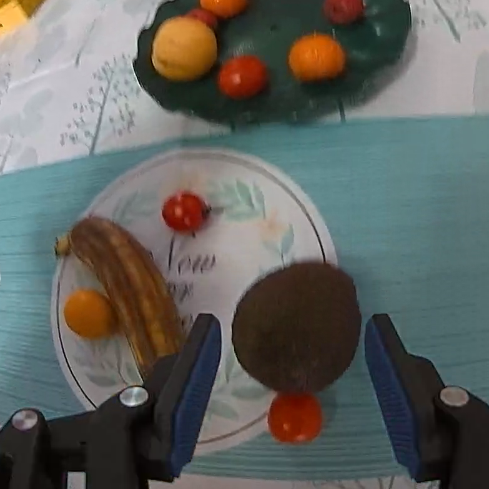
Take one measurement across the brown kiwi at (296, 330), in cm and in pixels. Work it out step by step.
Real span ≈ 6.1 cm
Edges: (296, 261), (296, 393)
Span in the image = 393 - 261 = 132 px
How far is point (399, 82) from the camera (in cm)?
27.2
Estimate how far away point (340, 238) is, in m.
0.228
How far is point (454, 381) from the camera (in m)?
0.184
